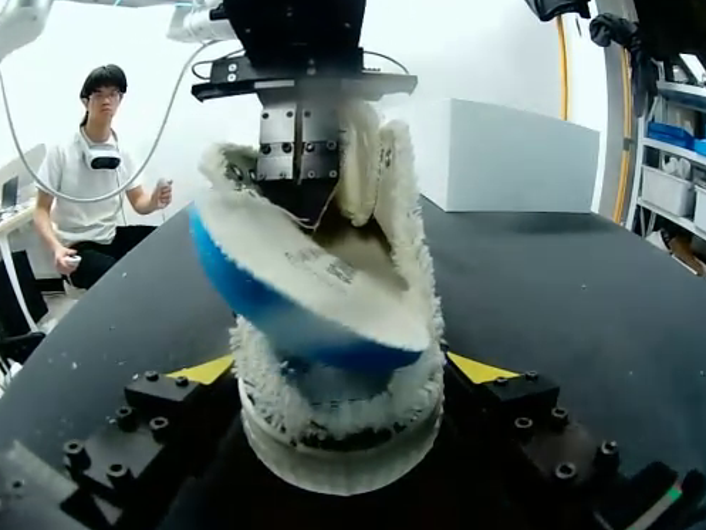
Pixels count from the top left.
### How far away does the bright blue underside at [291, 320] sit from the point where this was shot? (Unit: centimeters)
5.9 cm

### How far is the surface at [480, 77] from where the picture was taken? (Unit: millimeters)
1035 mm

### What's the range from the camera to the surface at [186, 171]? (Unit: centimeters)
127.8 cm

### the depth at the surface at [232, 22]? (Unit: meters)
0.103 m

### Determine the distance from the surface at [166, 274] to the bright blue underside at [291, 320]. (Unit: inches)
8.4 in

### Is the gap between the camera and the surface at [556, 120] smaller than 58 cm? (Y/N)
Y

